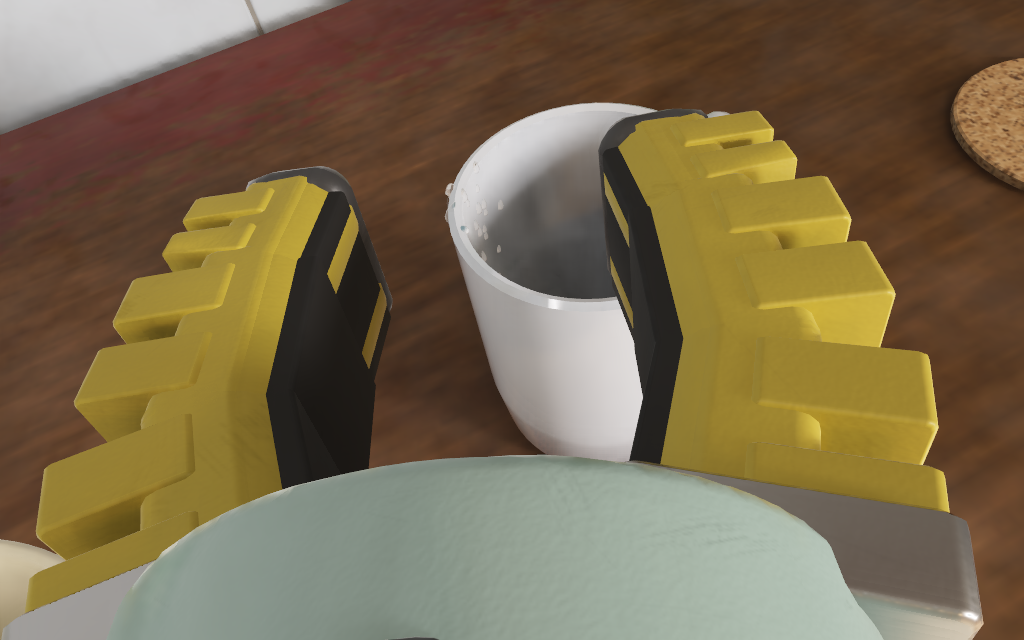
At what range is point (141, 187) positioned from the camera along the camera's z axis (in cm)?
38.5

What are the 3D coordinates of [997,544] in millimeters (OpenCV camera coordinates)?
(157, 72, 229)

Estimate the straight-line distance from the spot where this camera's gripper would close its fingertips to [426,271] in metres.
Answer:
0.211

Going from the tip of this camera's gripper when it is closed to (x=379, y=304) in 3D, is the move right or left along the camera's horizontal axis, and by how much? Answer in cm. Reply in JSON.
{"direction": "left", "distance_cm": 1.9}

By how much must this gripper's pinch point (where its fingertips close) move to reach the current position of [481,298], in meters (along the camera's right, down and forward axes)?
(-0.004, 0.004, 0.075)

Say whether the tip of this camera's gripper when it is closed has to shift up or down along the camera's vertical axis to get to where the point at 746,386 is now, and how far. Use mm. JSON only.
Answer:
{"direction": "down", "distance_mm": 17}

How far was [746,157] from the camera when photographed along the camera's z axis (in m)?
0.097

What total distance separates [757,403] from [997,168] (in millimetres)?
322

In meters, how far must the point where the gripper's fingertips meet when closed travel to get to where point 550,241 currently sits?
0.142

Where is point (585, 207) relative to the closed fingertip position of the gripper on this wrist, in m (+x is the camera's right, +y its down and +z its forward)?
(0.030, -0.029, 0.130)

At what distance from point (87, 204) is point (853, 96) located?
1.329ft

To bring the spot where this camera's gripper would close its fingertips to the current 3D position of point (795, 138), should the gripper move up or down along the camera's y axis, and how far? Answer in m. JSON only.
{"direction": "up", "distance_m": 0.079}

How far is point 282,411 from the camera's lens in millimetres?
80

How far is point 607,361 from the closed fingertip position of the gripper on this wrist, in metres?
0.081

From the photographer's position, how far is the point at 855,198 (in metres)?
0.322

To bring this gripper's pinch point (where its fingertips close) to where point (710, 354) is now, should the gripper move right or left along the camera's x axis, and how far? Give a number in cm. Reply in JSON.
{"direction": "right", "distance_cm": 2.5}

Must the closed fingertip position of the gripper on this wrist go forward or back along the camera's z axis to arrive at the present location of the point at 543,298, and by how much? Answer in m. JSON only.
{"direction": "forward", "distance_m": 0.056}

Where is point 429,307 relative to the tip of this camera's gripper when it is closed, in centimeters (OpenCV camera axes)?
(-3.2, 0.5, 19.6)

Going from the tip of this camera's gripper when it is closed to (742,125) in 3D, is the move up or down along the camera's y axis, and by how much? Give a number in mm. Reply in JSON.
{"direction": "up", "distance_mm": 18}
